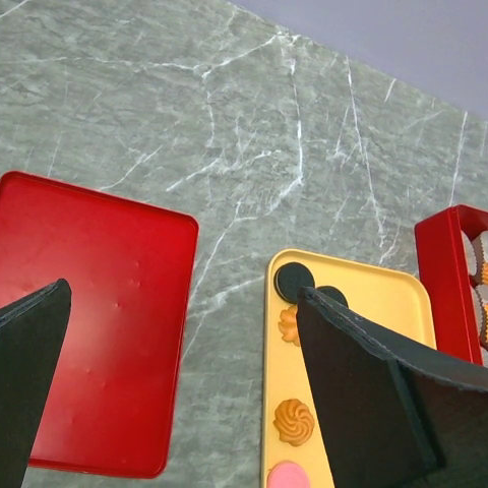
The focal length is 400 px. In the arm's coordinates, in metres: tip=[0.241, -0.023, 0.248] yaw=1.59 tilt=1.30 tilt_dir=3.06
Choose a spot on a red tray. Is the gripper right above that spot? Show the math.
Red tray: at (123, 253)
Going straight down, the gripper lands at: (104, 362)
Error right in the picture ≈ 0.008 m
Error up in the picture ≈ 0.105 m
Picture right, in the arm's axes = (cos(yaw), sin(yaw)) = (cos(1.59), sin(1.59)) = (-0.019, 1.000)
Picture up, in the arm's axes = (-sin(yaw), cos(yaw)) = (-1.000, -0.019)
Move = error right · picture right + error up · picture up = 0.008 · (-0.019, 1.000) + 0.105 · (-1.000, -0.019) = (-0.105, 0.006) m
Target = tip + move = (0.241, -0.023) + (-0.105, 0.006) = (0.136, -0.017) m
Distance to move = √((-0.105)² + 0.006²) = 0.105 m
Lined up (within 0.02 m)? 0.105 ≥ 0.02, so no
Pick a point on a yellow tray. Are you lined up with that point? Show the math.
Yellow tray: at (392, 299)
Going straight down, the gripper lands at: (104, 362)
Error right in the picture ≈ 0.333 m
Error up in the picture ≈ 0.090 m
Picture right, in the arm's axes = (cos(yaw), sin(yaw)) = (cos(1.59), sin(1.59)) = (-0.019, 1.000)
Picture up, in the arm's axes = (-sin(yaw), cos(yaw)) = (-1.000, -0.019)
Move = error right · picture right + error up · picture up = 0.333 · (-0.019, 1.000) + 0.090 · (-1.000, -0.019) = (-0.096, 0.331) m
Target = tip + move = (0.241, -0.023) + (-0.096, 0.331) = (0.145, 0.308) m
Distance to move = √((-0.096)² + 0.331²) = 0.345 m
Lined up (within 0.02 m)? 0.345 ≥ 0.02, so no
